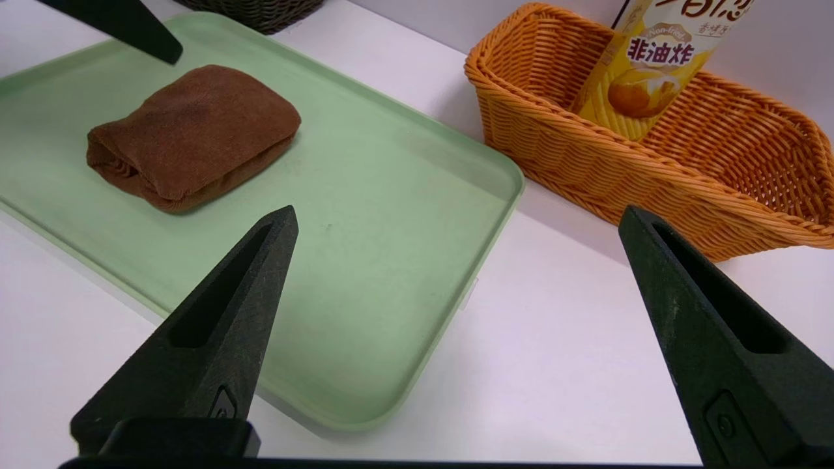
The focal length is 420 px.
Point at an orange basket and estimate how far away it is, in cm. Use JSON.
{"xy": [725, 170], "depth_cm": 41.5}
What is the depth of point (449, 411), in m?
0.242
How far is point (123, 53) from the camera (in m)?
0.382
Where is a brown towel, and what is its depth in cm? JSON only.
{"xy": [206, 132], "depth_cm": 27.0}
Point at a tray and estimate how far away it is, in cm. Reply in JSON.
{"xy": [401, 191], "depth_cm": 34.1}
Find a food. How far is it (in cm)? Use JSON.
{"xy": [670, 33], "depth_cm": 28.4}
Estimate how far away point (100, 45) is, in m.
0.368
